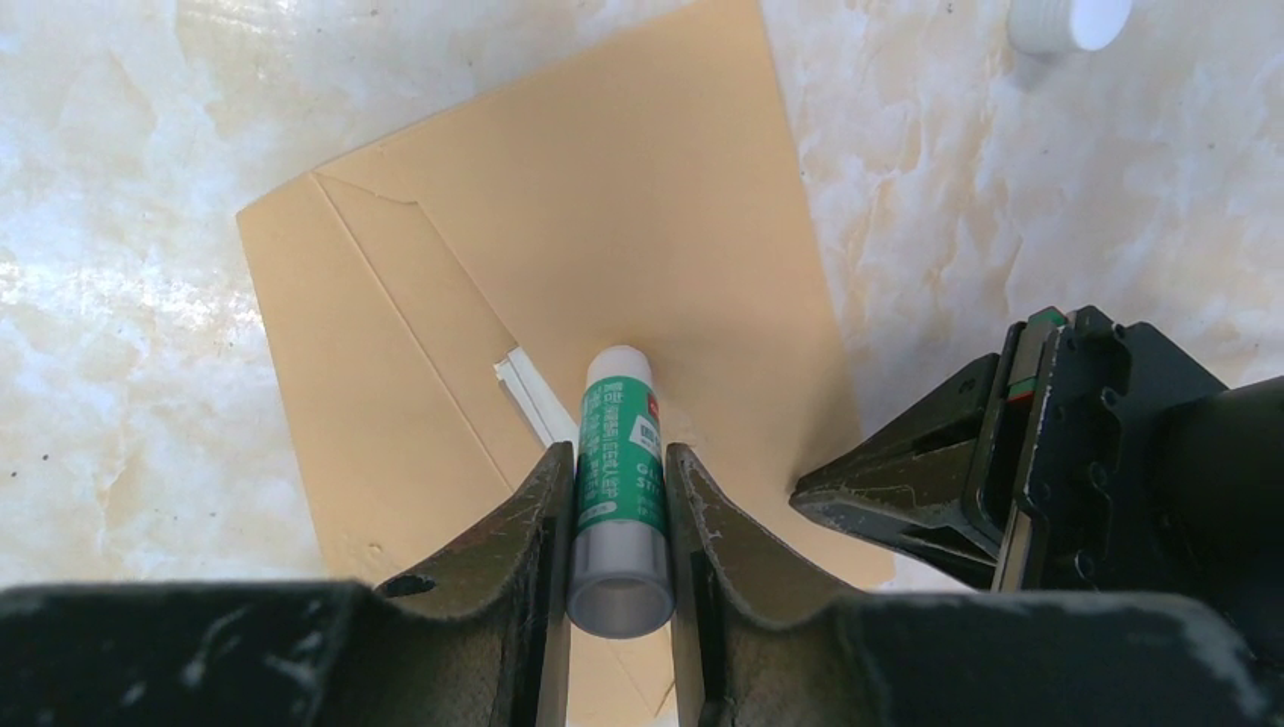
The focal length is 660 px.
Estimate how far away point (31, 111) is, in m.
0.124
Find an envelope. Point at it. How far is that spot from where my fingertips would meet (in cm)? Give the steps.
Where the fingertips would meet: pixel (624, 458), depth ≈ 14.9 cm
Envelope: pixel (573, 220), depth ≈ 16.5 cm
Ahead = object depth - fingertip depth = 16.5 - 14.9 = 1.6 cm
Right of the fingertips ≈ -1.3 cm
Down from the fingertips ≈ -5.8 cm
Distance = √(ahead² + right² + down²) = √(1.6² + (-1.3)² + (-5.8)²) = 6.2 cm
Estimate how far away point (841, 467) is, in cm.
20.3
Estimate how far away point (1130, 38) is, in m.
0.194
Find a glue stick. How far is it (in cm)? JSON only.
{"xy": [621, 591], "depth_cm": 11.3}
